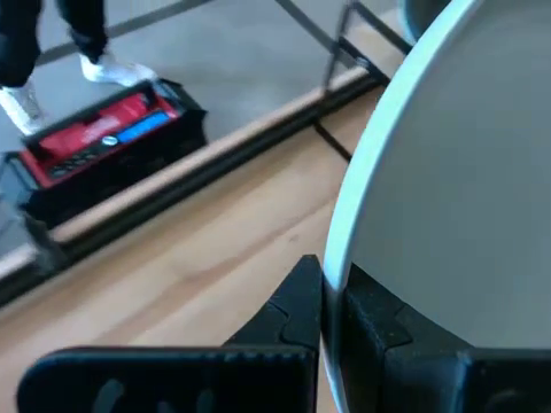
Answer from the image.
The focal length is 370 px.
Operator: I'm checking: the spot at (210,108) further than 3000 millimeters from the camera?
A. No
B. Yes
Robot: A. No
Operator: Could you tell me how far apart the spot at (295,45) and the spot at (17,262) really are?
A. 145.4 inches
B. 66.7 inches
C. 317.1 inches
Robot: B. 66.7 inches
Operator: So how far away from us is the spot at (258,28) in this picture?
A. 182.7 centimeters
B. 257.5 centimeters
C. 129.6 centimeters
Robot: A. 182.7 centimeters
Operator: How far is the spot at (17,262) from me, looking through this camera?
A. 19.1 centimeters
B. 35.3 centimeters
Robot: B. 35.3 centimeters
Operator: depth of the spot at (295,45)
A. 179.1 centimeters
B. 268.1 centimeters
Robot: A. 179.1 centimeters
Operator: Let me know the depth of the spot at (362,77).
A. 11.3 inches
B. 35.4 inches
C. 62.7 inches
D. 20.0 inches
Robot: D. 20.0 inches
